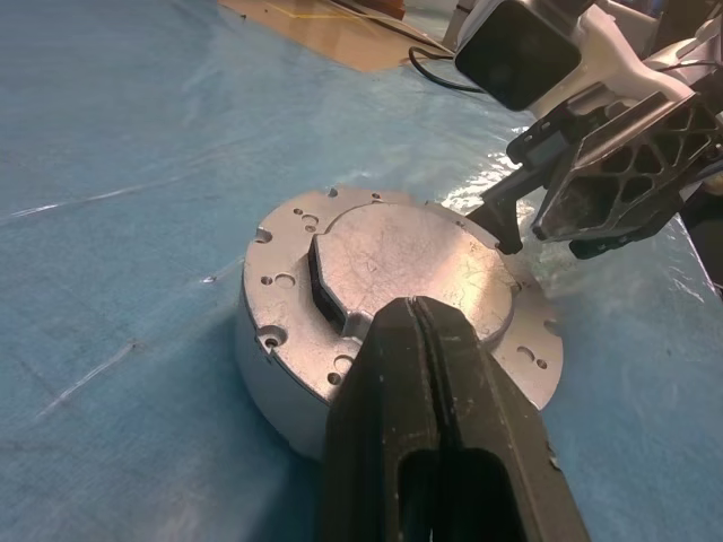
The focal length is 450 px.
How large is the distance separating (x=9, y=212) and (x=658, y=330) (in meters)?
0.30

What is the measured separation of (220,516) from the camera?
3.92 inches

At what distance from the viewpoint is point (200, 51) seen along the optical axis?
351 mm

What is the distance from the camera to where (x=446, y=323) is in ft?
0.26

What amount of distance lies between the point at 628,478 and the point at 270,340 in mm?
129

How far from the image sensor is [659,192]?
12.5 cm

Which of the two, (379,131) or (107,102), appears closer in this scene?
(107,102)

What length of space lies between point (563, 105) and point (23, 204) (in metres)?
0.21

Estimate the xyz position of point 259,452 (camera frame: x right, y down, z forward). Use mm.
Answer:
(-27, 46, 114)

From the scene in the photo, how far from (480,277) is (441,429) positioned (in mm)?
76

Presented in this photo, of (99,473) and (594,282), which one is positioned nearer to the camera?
(99,473)

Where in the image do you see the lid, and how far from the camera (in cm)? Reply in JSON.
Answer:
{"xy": [397, 264], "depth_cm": 12.3}

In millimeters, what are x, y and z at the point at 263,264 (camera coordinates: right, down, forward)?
(-26, -3, 118)

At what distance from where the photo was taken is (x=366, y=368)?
7.3cm

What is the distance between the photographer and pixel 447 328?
0.08 meters

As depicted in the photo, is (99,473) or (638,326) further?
(638,326)

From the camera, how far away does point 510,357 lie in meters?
0.12

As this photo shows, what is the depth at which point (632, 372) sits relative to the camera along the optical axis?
0.640ft
